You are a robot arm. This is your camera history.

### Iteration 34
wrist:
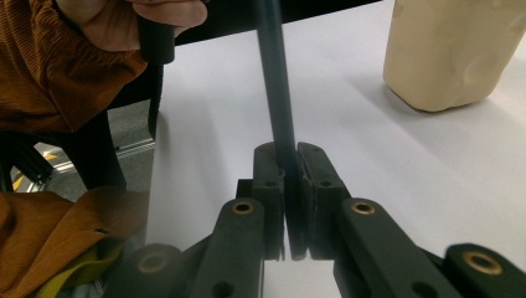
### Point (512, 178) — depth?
19.7 cm.

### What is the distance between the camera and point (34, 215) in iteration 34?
28.9 cm.


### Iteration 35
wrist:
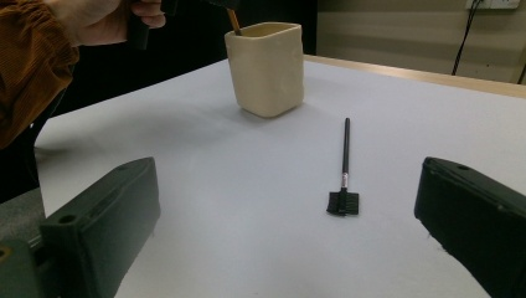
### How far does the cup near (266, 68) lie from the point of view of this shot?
33.2 cm.

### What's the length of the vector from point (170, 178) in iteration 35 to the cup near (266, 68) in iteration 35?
17.1 cm.

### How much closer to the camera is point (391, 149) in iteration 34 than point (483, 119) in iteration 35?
6.8 cm.


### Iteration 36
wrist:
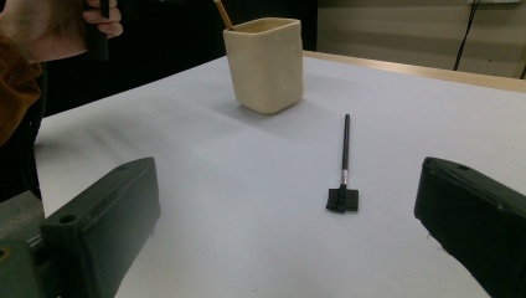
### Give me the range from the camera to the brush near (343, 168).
25.6 cm.

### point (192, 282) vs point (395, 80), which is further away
Point (395, 80).

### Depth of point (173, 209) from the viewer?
24.8 cm.

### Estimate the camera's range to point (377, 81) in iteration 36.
41.8 cm.

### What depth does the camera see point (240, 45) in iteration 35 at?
33.3 cm.


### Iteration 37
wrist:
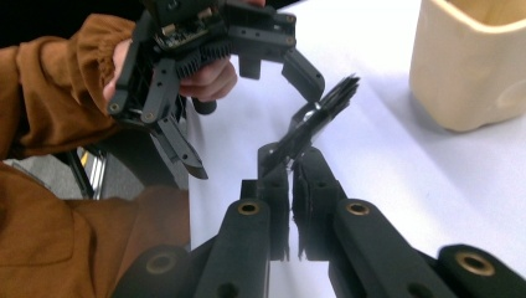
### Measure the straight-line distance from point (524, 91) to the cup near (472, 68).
5.5 cm.

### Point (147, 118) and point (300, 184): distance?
11.6 cm.


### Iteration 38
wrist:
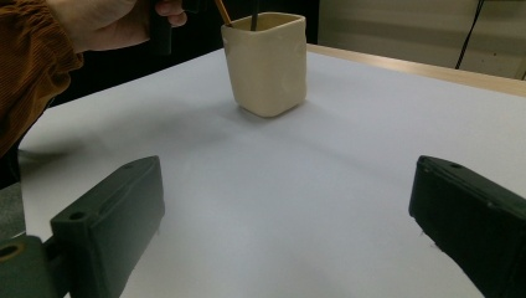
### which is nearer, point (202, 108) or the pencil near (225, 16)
The pencil near (225, 16).

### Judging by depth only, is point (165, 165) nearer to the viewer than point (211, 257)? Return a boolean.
False

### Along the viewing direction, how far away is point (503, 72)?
114.3 cm.

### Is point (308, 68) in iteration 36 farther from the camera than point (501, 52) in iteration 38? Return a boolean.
False

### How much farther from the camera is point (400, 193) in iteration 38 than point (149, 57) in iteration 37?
3.6 cm.

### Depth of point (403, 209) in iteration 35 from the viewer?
21.5 cm.

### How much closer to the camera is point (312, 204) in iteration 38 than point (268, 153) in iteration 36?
7.1 cm.

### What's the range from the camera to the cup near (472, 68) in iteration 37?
18.7 cm.

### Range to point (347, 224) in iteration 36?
20.7 cm.

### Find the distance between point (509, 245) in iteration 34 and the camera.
16.4 cm.

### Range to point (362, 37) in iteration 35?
147.5 cm.

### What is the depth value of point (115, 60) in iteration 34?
23.9 cm.

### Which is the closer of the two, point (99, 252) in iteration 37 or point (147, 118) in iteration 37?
Point (147, 118) in iteration 37.

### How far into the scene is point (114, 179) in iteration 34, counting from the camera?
50.6 cm.

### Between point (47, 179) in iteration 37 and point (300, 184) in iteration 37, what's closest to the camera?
Point (300, 184) in iteration 37.

